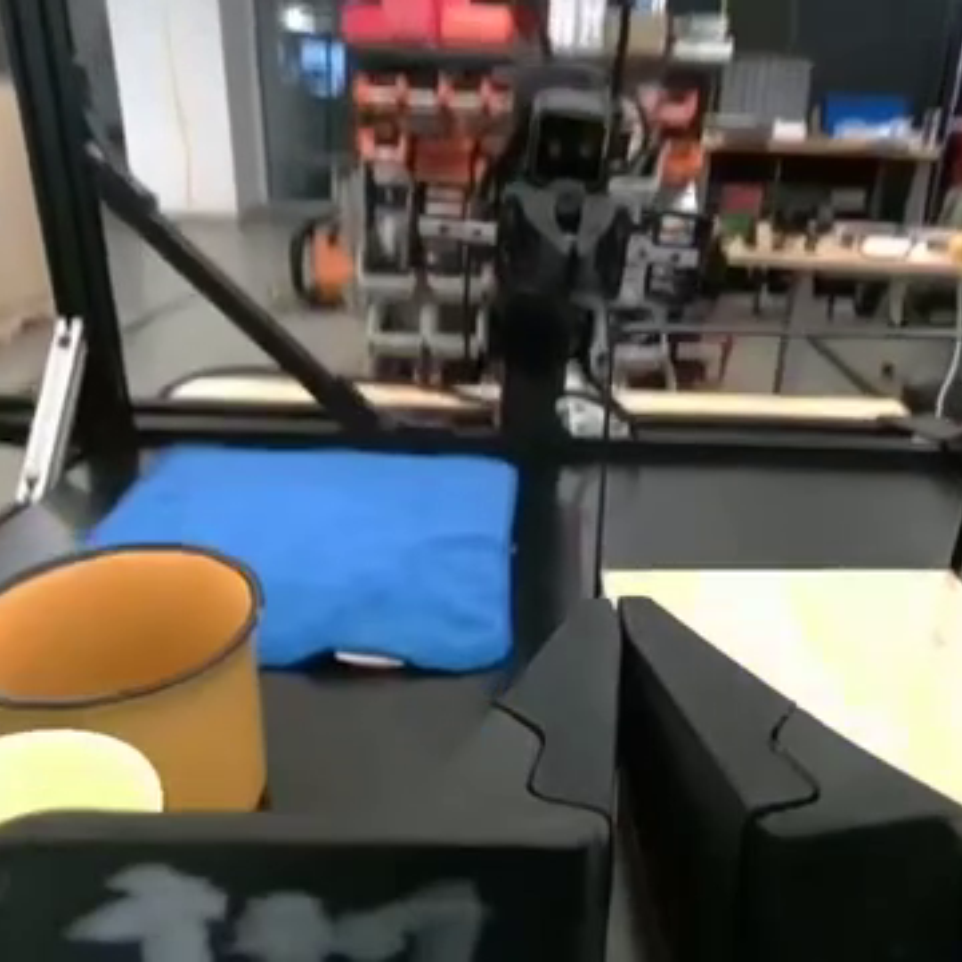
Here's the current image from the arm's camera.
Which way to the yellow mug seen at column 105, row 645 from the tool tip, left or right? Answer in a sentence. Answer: In this image, the yellow mug seen at column 105, row 645 sits on the gripper's left.
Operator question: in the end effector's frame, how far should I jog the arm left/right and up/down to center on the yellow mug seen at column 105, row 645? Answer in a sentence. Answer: In the gripper frame, pointing the fingers straight at the yellow mug seen at column 105, row 645 calls for a shift of 0.189 m to the left and 0.135 m down.
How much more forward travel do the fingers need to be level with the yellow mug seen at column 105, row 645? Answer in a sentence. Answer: The forward offset of the yellow mug seen at column 105, row 645 from the gripper's fingertips along the tool axis is 0.220 m.
